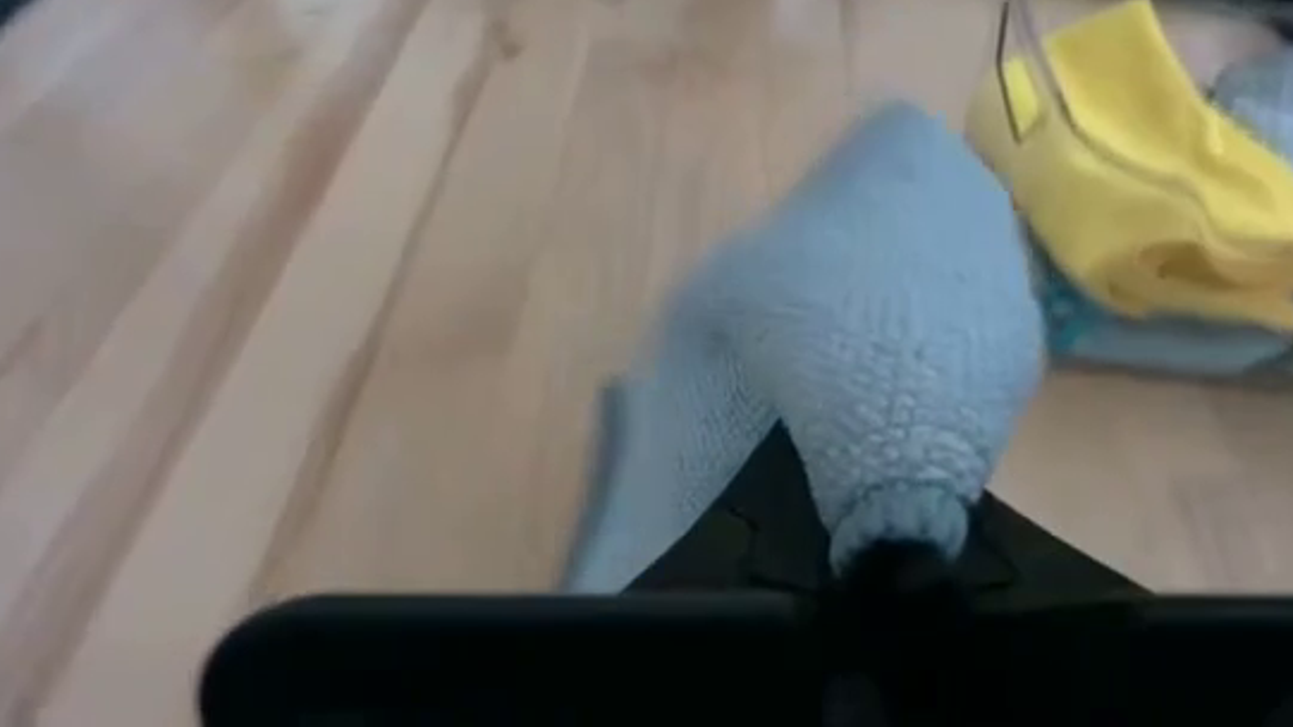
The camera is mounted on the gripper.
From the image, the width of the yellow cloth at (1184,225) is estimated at 12.5 cm.
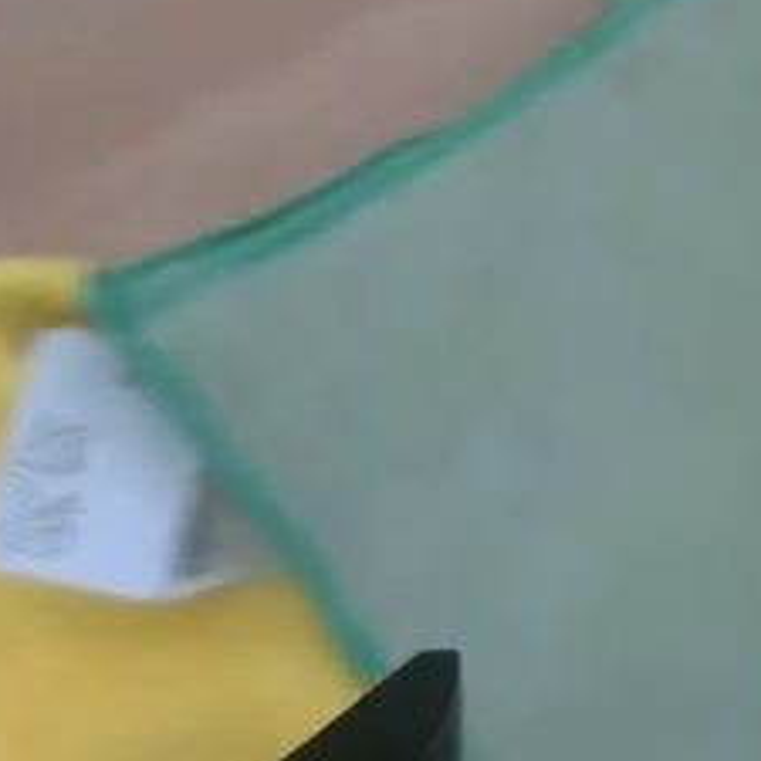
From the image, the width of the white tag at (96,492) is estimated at 3.7 cm.
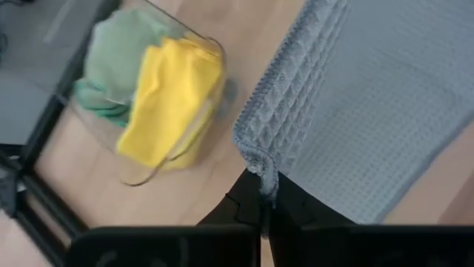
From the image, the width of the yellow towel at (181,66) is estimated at 9.3 cm.
